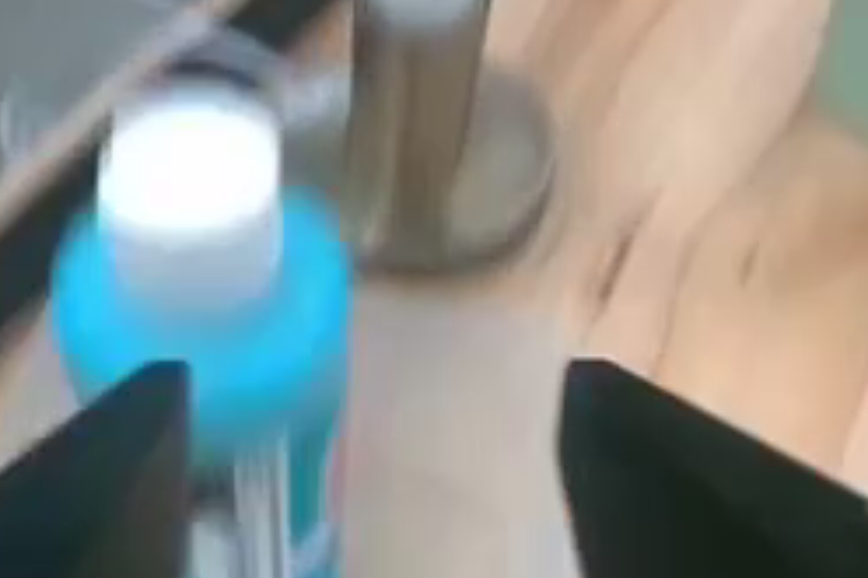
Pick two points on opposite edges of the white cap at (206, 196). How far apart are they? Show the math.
Actual size ≈ 2.6 cm
Opposite edges: (99, 196), (278, 196)
Apparent size = 278 - 99 = 179 px
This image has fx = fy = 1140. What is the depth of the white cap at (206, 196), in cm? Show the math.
Distance = focal length × actual size / apparent size = 1140 × 2.6 / 179 = 16.6 cm
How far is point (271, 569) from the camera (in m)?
0.205
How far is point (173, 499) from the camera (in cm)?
9.1
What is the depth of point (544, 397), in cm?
33.3
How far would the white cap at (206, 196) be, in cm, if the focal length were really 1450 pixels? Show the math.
Distance = focal length × actual size / apparent size = 1450 × 2.6 / 179 = 21.1 cm
